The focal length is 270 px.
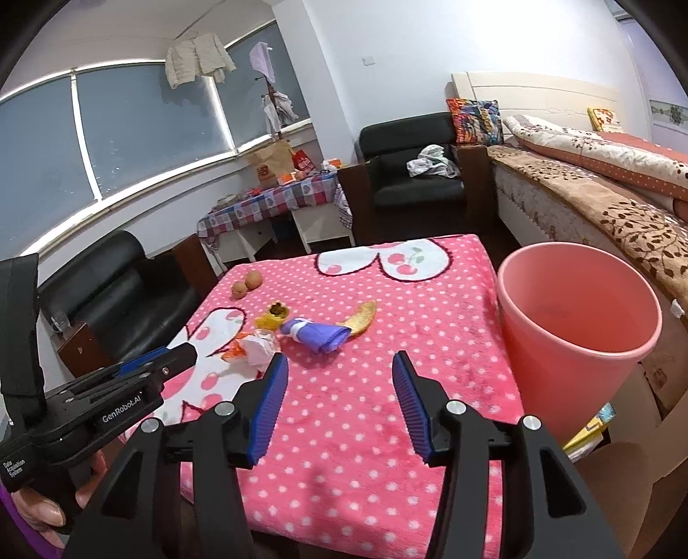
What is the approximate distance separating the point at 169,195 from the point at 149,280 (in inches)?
34.50

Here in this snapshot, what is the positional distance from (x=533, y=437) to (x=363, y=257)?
42.2 centimetres

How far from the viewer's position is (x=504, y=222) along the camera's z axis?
1.248 metres

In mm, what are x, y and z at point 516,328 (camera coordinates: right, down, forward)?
(164, 35, 209)

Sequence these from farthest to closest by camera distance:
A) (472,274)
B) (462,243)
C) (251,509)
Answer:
1. (462,243)
2. (472,274)
3. (251,509)

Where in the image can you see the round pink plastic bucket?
[576,340]

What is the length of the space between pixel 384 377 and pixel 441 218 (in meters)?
1.407

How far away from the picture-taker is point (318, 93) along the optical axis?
1696 mm

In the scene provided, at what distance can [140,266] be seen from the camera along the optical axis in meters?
1.195

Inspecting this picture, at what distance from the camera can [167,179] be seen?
1603mm

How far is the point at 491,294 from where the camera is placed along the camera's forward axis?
0.293m

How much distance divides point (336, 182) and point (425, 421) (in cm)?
162.3

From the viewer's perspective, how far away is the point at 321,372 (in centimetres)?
27.6

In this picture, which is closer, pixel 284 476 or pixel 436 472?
pixel 436 472

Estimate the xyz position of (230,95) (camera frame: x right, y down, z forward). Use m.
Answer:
(-1.132, -1.991, 1.968)

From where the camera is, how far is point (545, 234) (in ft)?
2.398

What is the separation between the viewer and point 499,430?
65 millimetres

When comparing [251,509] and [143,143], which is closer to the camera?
[251,509]
